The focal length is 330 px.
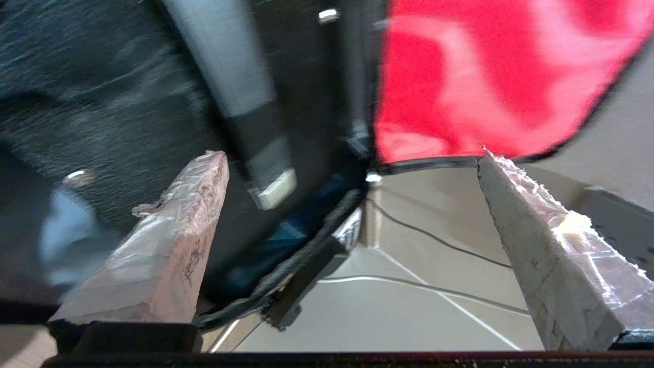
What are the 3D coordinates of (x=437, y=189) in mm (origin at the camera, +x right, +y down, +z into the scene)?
(163, 1, 490)

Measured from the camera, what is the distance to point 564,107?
0.847ft

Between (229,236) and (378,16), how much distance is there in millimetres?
193

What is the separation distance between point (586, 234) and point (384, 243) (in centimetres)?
65.0

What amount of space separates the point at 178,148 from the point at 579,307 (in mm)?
180

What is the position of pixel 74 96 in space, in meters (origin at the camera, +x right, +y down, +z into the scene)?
(-0.103, -0.038, 0.133)

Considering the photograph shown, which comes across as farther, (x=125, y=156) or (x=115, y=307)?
(x=125, y=156)

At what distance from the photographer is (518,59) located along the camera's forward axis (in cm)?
23.7

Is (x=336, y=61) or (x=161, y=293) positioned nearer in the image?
(x=161, y=293)

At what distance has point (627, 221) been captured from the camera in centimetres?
31.4

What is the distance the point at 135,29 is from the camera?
13.5 cm

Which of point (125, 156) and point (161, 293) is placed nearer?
point (161, 293)

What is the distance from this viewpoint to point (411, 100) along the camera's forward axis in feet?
0.906

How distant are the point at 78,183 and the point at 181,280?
0.114m

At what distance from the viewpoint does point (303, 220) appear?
11.05 inches

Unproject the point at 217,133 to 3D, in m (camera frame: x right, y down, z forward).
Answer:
(-0.065, -0.032, 0.192)

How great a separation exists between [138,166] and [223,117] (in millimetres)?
51

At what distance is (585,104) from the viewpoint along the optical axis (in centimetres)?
25.3

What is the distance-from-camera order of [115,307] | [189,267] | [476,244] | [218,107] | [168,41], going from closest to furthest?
[115,307] → [189,267] → [168,41] → [218,107] → [476,244]

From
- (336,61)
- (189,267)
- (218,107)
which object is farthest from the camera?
(336,61)

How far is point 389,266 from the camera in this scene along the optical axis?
73.5 centimetres

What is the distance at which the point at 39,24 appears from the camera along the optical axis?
11.4 cm

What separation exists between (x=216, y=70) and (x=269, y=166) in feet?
0.269
